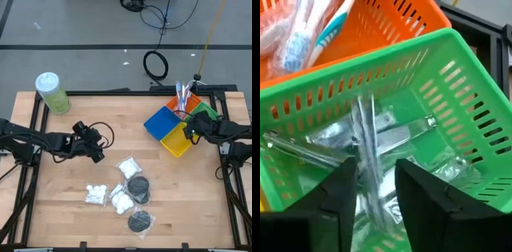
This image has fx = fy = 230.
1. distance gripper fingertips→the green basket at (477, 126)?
approx. 9.6 centimeters
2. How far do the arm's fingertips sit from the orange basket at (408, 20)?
approx. 12.7 centimeters
